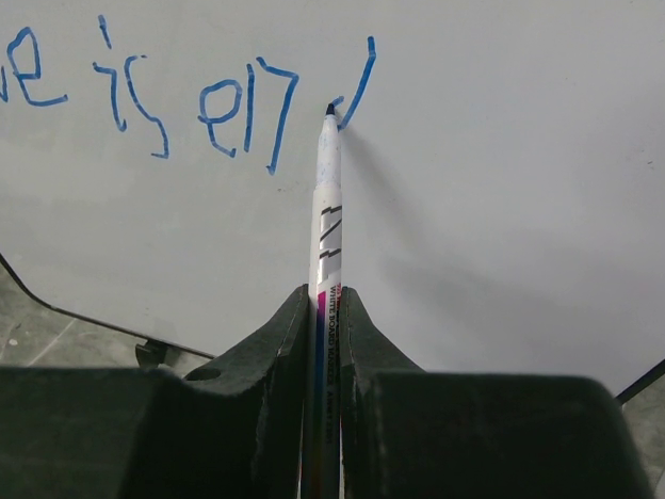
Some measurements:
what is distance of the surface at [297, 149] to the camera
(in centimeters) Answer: Roughly 17.7 centimeters from the viewpoint.
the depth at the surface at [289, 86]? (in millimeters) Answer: Roughly 158 millimeters.
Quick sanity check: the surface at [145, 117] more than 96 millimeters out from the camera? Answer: yes
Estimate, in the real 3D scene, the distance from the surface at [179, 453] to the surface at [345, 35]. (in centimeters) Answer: It's about 13.7 centimeters.
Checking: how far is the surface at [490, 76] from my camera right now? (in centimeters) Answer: About 13.5 centimeters from the camera.
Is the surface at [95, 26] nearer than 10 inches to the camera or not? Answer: yes
